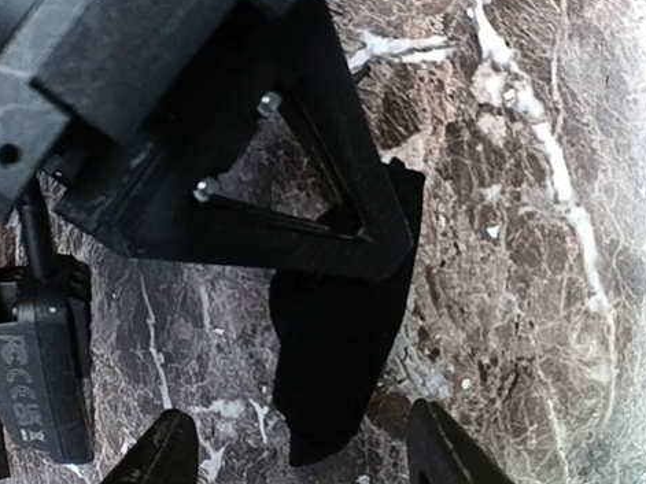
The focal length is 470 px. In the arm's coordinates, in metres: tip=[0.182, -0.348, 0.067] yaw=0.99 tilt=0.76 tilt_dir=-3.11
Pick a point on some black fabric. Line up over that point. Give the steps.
Black fabric: at (335, 322)
Going straight down, the gripper lands at: (384, 375)
Gap right in the picture ≈ -0.013 m
Gap up in the picture ≈ 0.019 m
Picture right, in the arm's axes = (cos(yaw), sin(yaw)) = (cos(0.99), sin(0.99)) = (0.549, 0.836)
Picture up, in the arm's axes = (-sin(yaw), cos(yaw)) = (-0.836, 0.549)
Move = gap right × picture right + gap up × picture up = -0.013 × (0.549, 0.836) + 0.019 × (-0.836, 0.549) = (-0.023, 0.000) m
New position = tip + move = (0.182, -0.348) + (-0.023, 0.000) = (0.159, -0.348) m
Length of the move = √((-0.023)² + 0.000²) = 0.023 m
Lined up already (within 0.02 m)? 0.023 ≥ 0.02, so no
